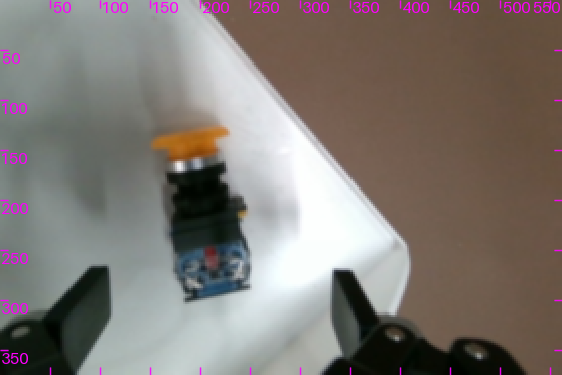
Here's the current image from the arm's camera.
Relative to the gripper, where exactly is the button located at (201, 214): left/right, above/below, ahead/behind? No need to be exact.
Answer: 12 mm left / 21 mm up / 25 mm forward.
